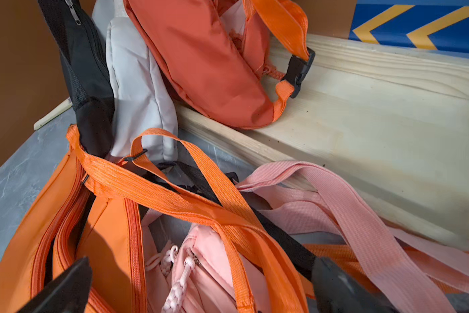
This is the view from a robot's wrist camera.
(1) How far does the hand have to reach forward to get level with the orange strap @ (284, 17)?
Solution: 0.238 meters
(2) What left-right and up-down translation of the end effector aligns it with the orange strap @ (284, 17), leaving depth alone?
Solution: right by 0.094 meters, up by 0.091 meters
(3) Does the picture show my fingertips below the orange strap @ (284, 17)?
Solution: yes
